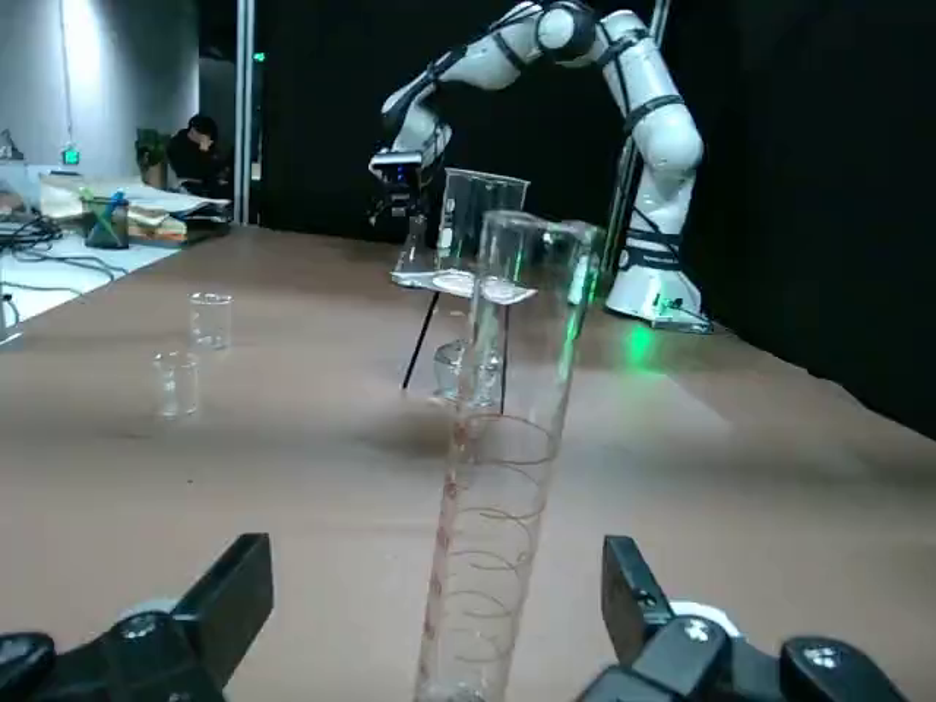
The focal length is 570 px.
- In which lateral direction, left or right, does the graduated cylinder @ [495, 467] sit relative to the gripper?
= right
